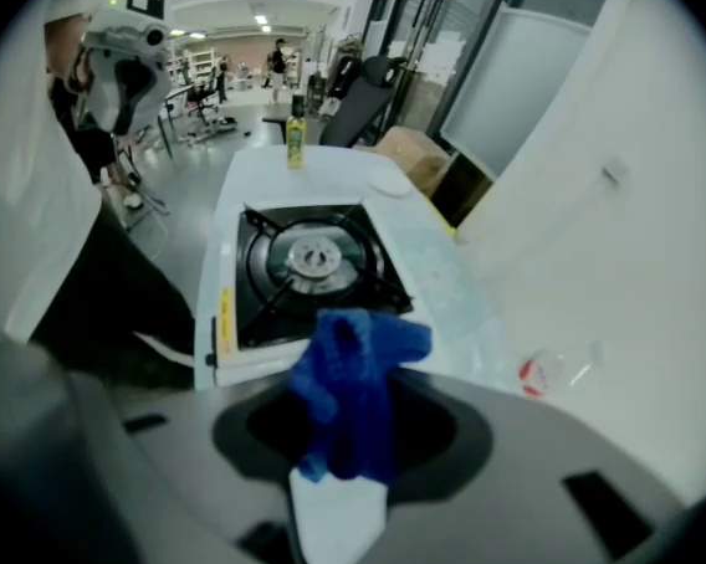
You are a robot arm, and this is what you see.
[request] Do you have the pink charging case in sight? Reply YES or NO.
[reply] NO.
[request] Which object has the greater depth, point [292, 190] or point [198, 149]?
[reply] Point [198, 149].
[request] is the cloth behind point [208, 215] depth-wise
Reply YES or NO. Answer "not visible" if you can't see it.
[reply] NO.
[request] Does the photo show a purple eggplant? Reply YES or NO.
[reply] NO.
